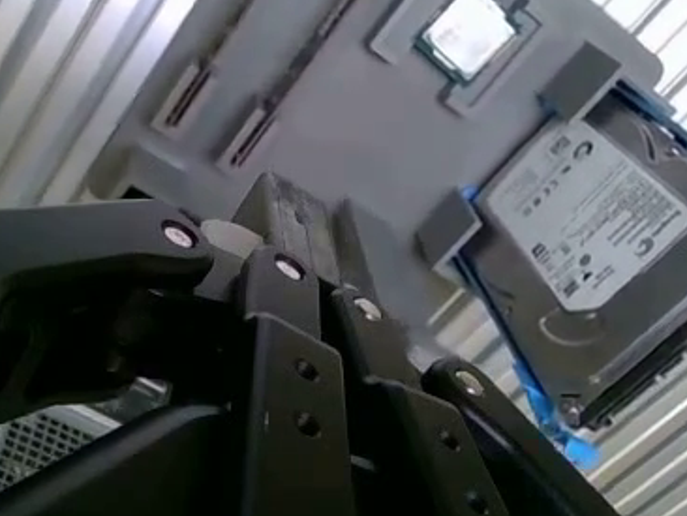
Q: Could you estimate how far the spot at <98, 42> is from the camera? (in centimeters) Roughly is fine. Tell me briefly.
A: The camera sees the spot at <98, 42> at a depth of 34 centimeters.
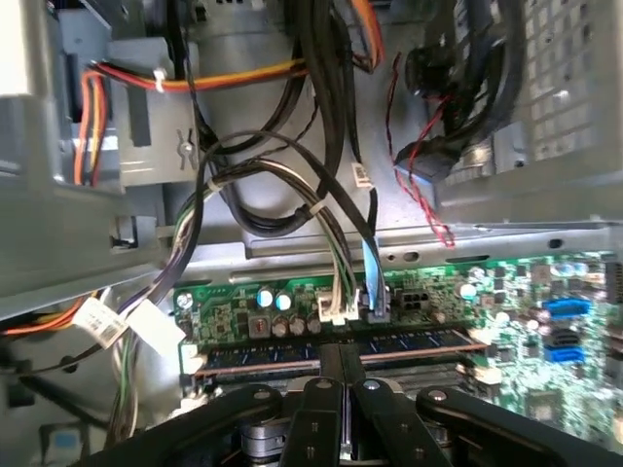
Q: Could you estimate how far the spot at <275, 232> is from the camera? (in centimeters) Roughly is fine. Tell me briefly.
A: The camera sees the spot at <275, 232> at a depth of 21 centimeters.
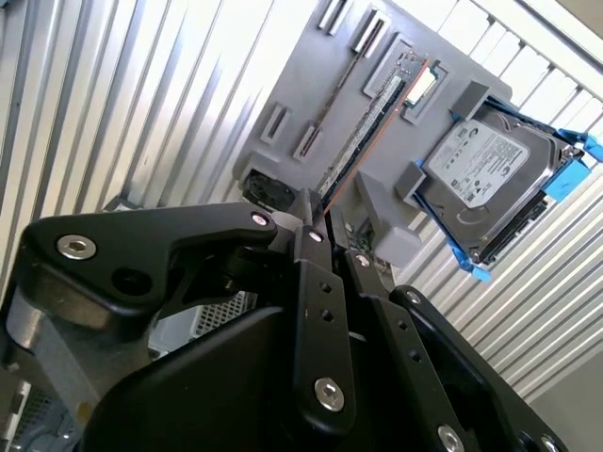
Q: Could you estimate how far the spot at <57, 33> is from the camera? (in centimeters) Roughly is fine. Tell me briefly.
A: The camera sees the spot at <57, 33> at a depth of 33 centimeters.
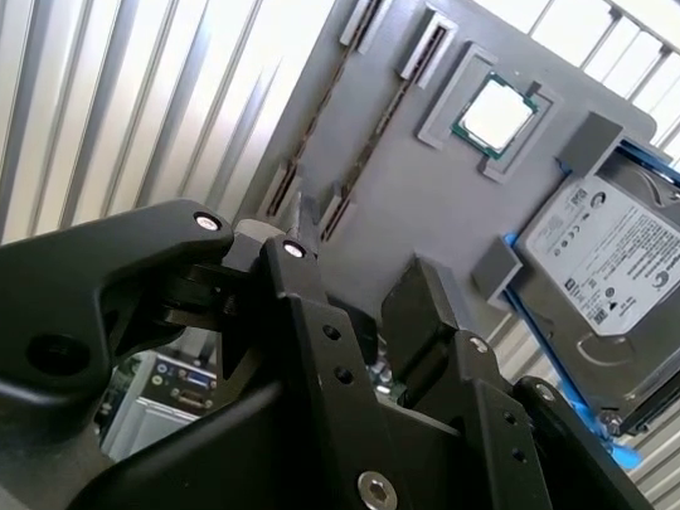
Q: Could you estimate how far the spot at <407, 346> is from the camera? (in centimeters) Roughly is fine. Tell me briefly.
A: The camera sees the spot at <407, 346> at a depth of 13 centimeters.
